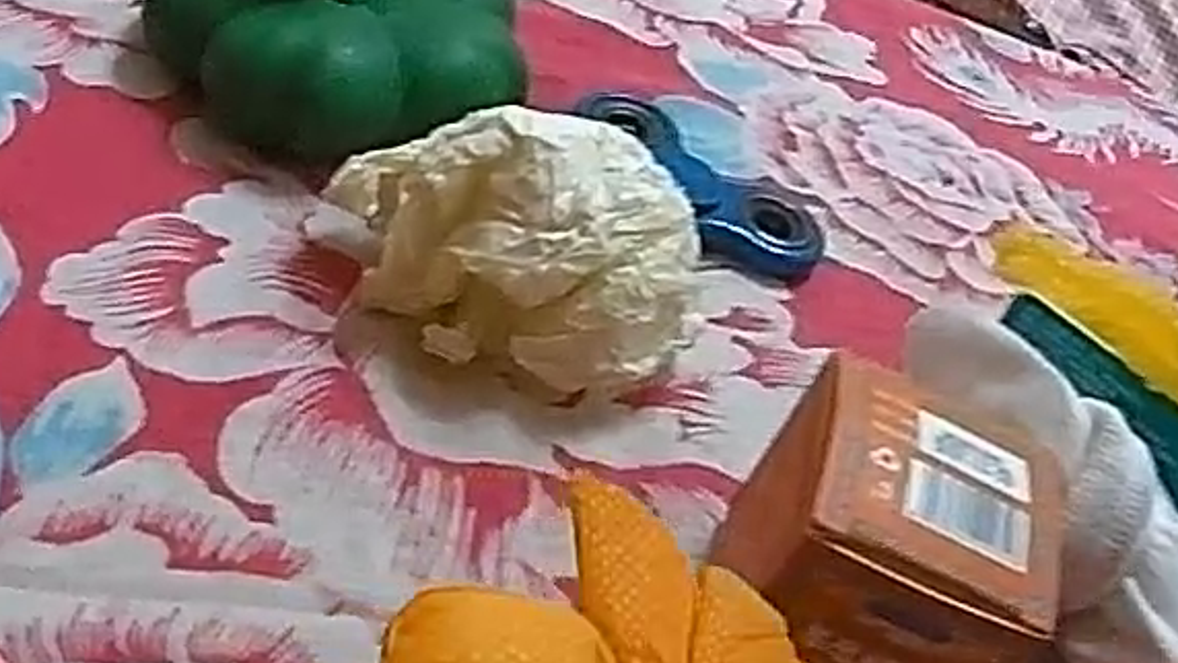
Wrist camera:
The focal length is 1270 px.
in this photo, which way does the blue spinner have to slide to end up at the paper ball: right or left?
A. left
B. right
A
Does the paper ball come in narrower than 2.7 inches?
A. Yes
B. No
A
The paper ball remains still. In the picture, must the green toy travel down or up to get to it?
A. down
B. up
A
In the wrist camera image, which vertical direction is the blue spinner from the green toy? Choose down or up.
A. down
B. up
A
To place the green toy at the blue spinner, which direction across the image would it travel, left or right?
A. left
B. right
B
